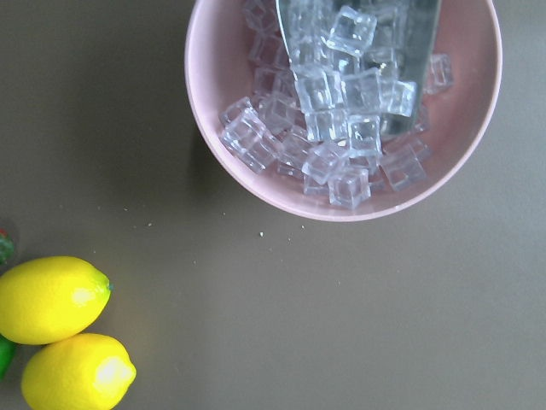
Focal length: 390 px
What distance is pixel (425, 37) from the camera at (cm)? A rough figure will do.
About 26 centimeters from the camera.
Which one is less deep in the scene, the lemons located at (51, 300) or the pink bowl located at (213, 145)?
The pink bowl is in front.
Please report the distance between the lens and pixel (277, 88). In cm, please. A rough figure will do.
The depth is 30 centimeters.
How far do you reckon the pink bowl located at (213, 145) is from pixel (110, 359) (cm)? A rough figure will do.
I'd say 20 centimeters.
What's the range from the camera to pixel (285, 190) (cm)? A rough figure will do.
The depth is 29 centimeters.
